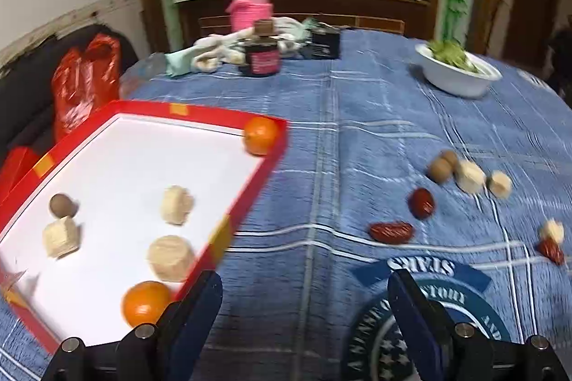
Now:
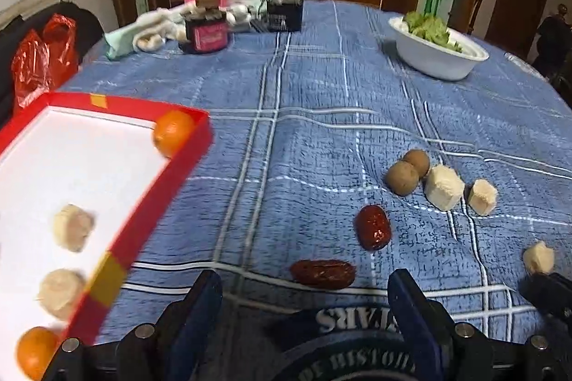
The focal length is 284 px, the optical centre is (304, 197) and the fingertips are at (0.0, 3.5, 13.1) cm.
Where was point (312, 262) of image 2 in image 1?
[383, 224]
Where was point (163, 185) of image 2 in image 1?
[260, 173]
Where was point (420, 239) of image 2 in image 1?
[457, 211]
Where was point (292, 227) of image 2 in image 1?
[364, 203]
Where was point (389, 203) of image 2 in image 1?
[431, 187]
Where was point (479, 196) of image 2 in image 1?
[498, 183]
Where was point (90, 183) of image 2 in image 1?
[183, 174]
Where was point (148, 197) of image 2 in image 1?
[253, 181]
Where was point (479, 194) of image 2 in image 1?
[498, 182]
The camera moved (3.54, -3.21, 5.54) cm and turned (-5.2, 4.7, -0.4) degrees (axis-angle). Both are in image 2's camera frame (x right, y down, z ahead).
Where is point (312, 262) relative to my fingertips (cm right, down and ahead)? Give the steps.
Match in image 1: (383, 224)
Lens distortion: small
Without the rotation = (383, 224) rotated by (5.2, -4.7, 0.4) degrees = (358, 198)
Shift in y = 198 − 262 = -64 px
Pixels from centre = 198 − 197 = 1 px
Depth = (focal length × move down − pixels from centre × move ahead) / shift = (284 × (-3.21) − 1 × 5.54) / (-64) = (-911.64 − 5.54) / (-64) = -917.18 / (-64) = 14.3 cm
Right of the camera = (x − centre x) × depth / focal length = (312 − 304) × 14.3 / 284 = 0.4 cm
Down from the camera = (y − centre y) × depth / focal length = (262 − 197) × 14.3 / 284 = 3.3 cm
Offset = (right, down, depth) − fingertips = (0.4, 3.3, 14.3) − (0.0, 3.5, 13.1) = (0.4, -0.2, 1.2) cm
Between the fingers? maybe
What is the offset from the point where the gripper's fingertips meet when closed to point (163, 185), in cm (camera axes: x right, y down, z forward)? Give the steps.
Match in image 1: (260, 173)
Lens distortion: too large to triangulate
Estimated depth ≈ 15.7 cm
Right of the camera ≈ -8.6 cm
Down from the camera ≈ -0.7 cm
Offset = (right, down, depth) − fingertips = (-8.6, -0.7, 15.7) − (0.0, 3.5, 13.1) = (-8.6, -4.2, 2.6) cm
Between the fingers? no
